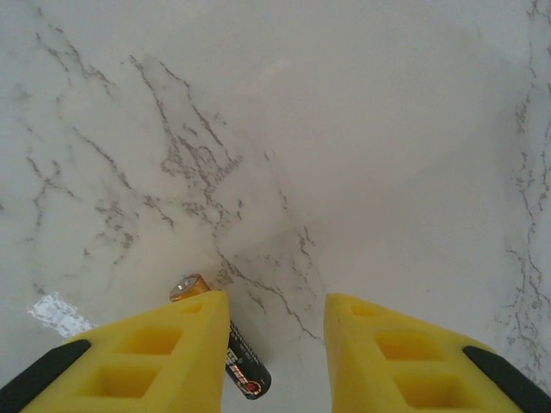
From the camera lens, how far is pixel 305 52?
0.306 ft

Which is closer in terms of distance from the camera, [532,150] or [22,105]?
[22,105]

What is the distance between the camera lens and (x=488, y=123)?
111mm

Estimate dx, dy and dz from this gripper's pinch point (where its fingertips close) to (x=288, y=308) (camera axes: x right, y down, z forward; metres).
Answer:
(0.004, 0.004, 0.014)

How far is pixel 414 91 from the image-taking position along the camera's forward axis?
103mm

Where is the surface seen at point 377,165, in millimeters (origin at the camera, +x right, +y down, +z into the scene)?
(32, -12, 105)

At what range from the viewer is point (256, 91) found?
3.64 inches

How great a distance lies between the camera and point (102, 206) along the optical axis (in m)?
0.090

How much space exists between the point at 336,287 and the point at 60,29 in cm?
10.4

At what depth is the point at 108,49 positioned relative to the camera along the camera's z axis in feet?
0.271

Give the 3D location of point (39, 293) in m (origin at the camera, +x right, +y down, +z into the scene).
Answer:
(-0.064, 0.024, 0.091)

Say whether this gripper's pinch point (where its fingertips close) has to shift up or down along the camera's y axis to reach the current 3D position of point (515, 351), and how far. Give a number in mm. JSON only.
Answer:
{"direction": "down", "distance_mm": 30}

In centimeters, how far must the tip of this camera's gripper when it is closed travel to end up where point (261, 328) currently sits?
1.7

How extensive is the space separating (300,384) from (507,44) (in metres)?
0.131

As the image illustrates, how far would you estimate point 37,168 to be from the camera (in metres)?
0.085

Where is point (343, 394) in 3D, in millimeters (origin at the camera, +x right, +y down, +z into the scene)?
(15, 42, 74)

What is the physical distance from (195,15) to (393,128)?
65 millimetres

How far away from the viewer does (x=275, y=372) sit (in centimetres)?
11.3

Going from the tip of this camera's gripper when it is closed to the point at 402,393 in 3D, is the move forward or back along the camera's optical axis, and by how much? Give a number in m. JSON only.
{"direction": "back", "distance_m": 0.039}

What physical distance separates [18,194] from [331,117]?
0.086 metres

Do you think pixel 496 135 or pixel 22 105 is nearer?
pixel 22 105

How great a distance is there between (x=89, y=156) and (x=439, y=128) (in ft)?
0.339

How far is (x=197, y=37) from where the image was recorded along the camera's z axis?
0.086 metres

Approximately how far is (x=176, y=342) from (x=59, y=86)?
0.067 meters
